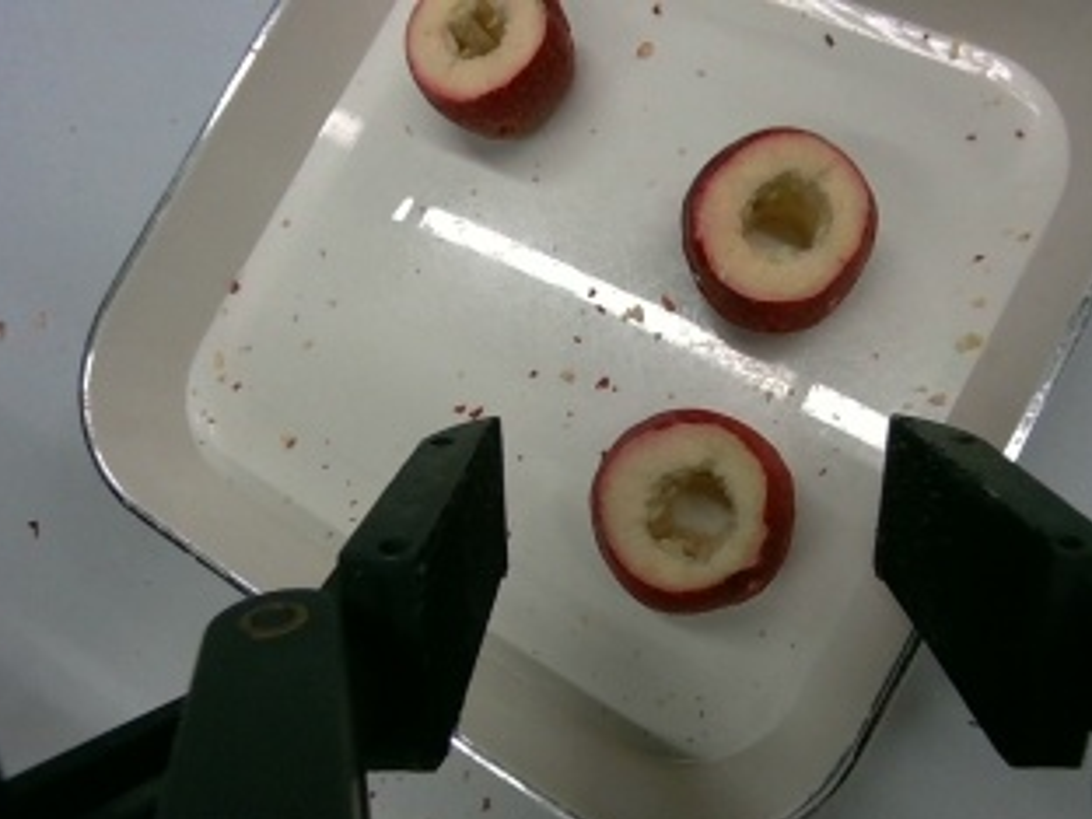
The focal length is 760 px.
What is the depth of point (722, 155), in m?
0.116
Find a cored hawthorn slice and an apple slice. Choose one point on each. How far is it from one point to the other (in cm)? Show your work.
Cored hawthorn slice: at (488, 47), depth: about 13.4 cm
Apple slice: at (694, 484), depth: about 11.4 cm
Difference in the image plane: about 8.3 cm
Depth difference = 13.4 - 11.4 = 2.0 cm
Total distance = sqrt(difference in the image plane^2 + depth difference^2) = sqrt(8.3^2 + 2.0^2) = 8.5 cm
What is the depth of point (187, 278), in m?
0.150
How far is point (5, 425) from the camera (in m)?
0.165
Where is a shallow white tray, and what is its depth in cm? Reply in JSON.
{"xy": [397, 274], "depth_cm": 14.7}
